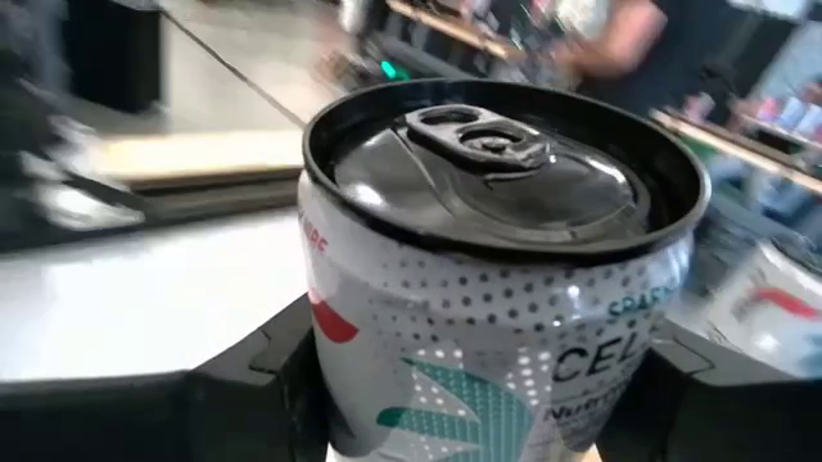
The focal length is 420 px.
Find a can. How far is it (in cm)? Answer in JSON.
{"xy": [497, 250], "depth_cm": 5.1}
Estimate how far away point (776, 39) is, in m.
1.883
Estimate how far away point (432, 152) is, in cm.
7.7
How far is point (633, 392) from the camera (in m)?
0.068
